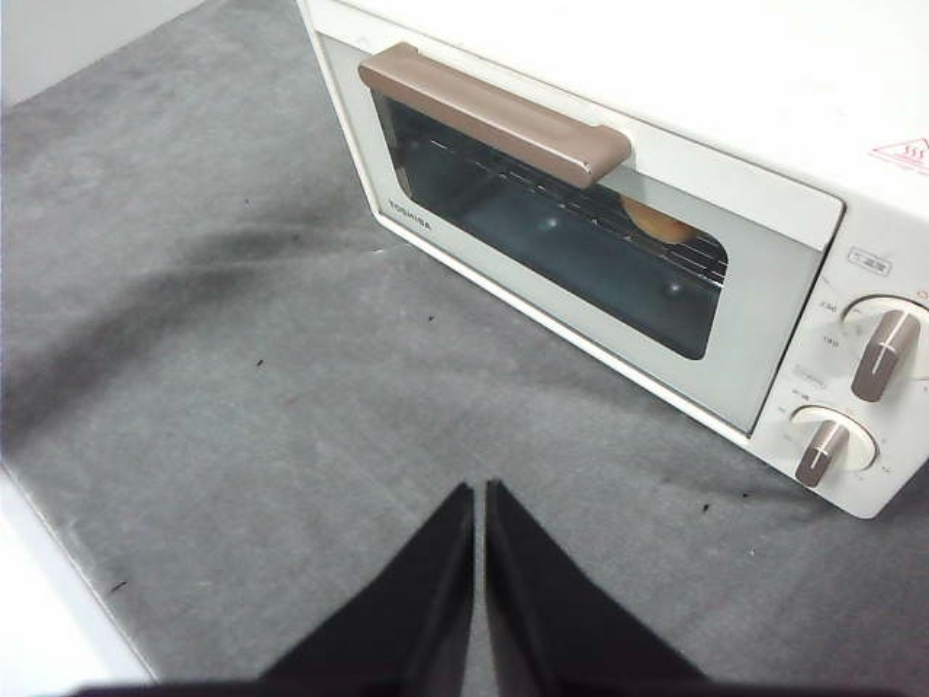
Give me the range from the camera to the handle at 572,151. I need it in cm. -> Approximately 25.3 centimeters
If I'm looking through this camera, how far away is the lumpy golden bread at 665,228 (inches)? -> Approximately 11.7 inches
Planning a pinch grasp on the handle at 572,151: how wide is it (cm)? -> Approximately 2.5 centimeters
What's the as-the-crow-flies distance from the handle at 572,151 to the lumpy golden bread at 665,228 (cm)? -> Approximately 6.9 centimeters
